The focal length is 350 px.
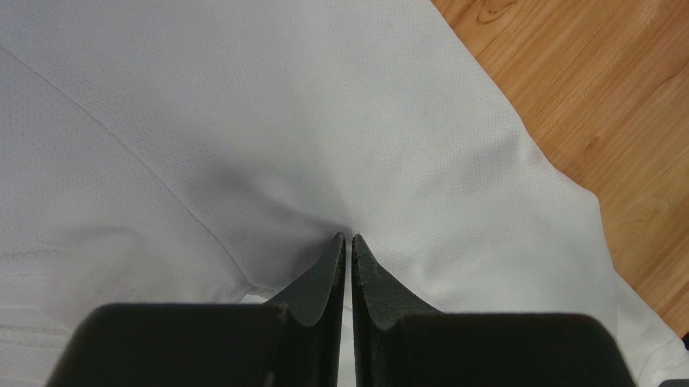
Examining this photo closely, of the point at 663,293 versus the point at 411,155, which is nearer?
the point at 411,155

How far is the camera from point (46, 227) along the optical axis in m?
0.12

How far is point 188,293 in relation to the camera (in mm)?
142

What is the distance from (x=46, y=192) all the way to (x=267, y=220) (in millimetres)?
72

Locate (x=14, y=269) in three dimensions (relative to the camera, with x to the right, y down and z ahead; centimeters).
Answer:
(-11.5, 2.5, 11.9)

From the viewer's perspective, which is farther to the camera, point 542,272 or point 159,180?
point 542,272

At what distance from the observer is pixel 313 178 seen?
0.14m

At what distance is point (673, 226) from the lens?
23.7cm

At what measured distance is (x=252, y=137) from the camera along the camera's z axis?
12.9cm

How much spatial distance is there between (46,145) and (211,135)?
5.0cm

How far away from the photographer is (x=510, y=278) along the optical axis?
19.4 cm

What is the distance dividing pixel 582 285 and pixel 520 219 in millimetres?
79

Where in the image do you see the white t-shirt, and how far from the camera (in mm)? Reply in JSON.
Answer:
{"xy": [283, 121], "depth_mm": 130}

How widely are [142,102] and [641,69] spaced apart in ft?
0.74

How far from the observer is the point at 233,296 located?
0.486 feet

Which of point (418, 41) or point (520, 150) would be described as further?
point (520, 150)

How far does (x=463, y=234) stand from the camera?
17.3 cm

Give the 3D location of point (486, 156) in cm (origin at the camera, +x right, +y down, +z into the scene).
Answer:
(6.2, -1.9, 15.9)
